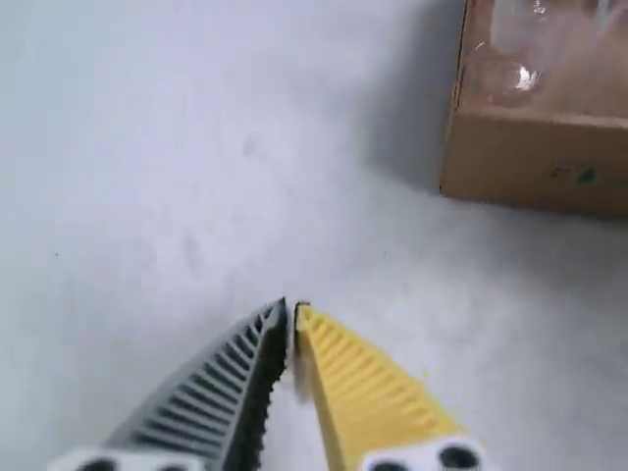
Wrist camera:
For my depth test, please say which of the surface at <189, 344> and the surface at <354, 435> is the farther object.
surface at <189, 344>
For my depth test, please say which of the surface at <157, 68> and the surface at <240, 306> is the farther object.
surface at <157, 68>
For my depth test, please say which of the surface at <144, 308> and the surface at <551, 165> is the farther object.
surface at <144, 308>
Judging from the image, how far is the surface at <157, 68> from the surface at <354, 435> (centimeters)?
23.5
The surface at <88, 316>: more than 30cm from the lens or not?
No
